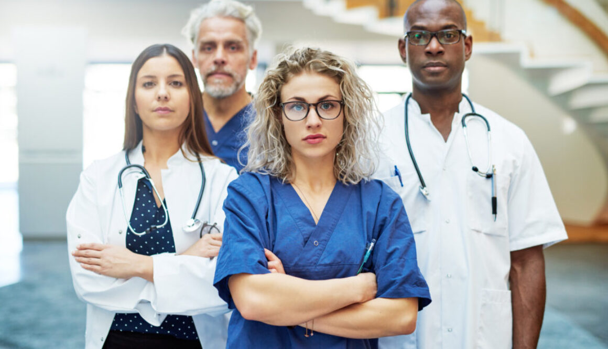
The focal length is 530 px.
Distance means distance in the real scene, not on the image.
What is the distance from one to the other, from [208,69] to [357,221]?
3.38 ft

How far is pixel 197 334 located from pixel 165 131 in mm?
608

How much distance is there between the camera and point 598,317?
392 cm

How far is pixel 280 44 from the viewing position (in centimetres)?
705

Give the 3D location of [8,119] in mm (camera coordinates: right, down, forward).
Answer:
(-5811, -1083, 10406)

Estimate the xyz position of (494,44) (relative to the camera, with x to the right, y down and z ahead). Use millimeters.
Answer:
(2006, -1367, 5586)

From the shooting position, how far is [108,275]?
142 centimetres

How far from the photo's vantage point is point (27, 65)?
626cm

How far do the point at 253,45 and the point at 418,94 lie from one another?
2.82 feet

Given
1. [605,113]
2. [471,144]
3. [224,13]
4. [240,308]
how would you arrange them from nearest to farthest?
[240,308]
[471,144]
[224,13]
[605,113]

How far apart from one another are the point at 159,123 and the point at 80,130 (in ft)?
17.6

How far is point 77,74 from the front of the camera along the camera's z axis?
6344 millimetres

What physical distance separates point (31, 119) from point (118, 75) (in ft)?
8.94

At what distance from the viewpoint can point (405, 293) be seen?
1199 millimetres

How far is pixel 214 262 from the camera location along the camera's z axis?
143cm

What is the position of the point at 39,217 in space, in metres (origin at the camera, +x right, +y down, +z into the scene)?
(-3.18, 0.52, 6.36)

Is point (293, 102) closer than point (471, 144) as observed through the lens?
Yes

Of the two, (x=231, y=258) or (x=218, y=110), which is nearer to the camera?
(x=231, y=258)

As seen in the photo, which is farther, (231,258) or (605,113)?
(605,113)

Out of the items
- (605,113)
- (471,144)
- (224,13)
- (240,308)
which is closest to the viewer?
(240,308)

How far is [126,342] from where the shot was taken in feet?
4.84

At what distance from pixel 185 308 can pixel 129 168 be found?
456 mm

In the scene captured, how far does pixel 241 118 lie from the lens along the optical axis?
207 centimetres
